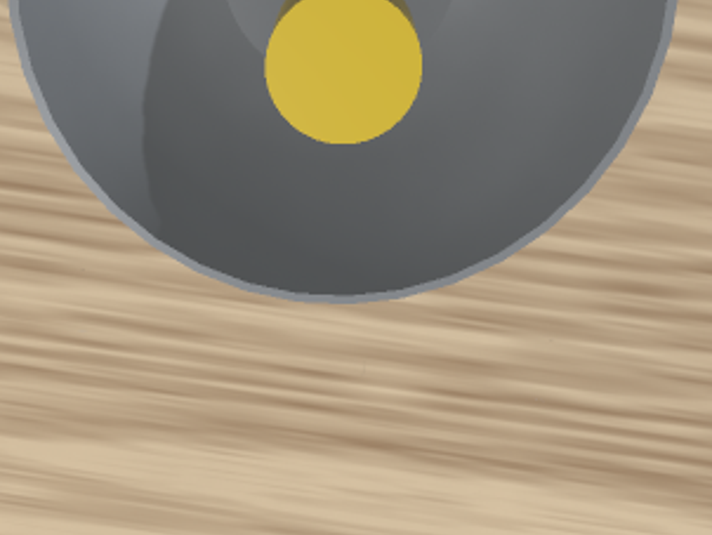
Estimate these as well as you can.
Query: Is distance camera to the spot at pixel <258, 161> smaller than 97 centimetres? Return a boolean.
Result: True
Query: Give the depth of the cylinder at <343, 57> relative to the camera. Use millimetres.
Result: 373 millimetres.
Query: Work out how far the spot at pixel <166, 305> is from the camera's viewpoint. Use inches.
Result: Looks like 18.0 inches.
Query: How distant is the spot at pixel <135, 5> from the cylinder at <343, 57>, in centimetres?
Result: I'd say 7.6 centimetres.
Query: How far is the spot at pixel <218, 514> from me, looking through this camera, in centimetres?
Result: Depth: 49.4 centimetres.
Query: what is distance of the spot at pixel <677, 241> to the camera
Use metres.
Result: Around 0.449 metres.
